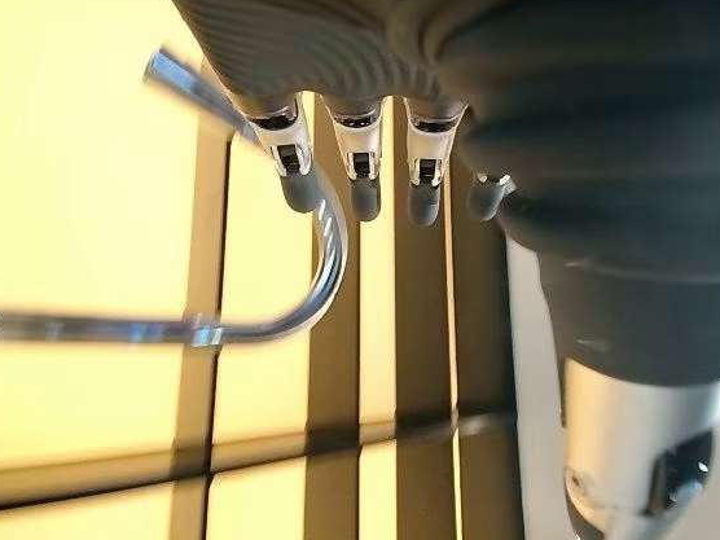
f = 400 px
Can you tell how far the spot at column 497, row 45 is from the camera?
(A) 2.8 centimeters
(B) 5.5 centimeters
(B) 5.5 centimeters
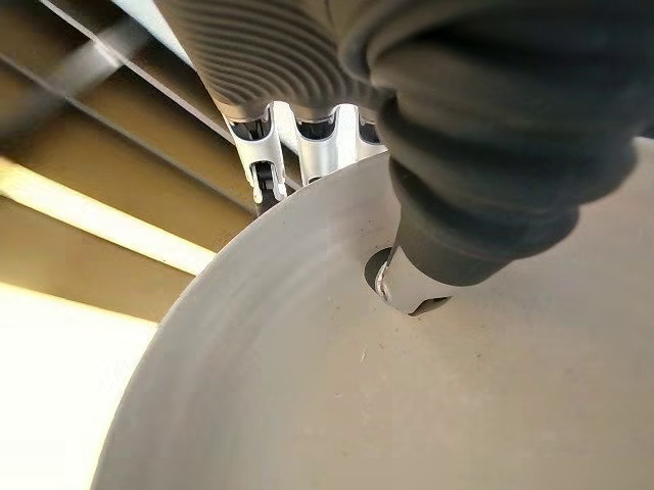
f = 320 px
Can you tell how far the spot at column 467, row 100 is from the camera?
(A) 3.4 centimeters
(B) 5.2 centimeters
(B) 5.2 centimeters
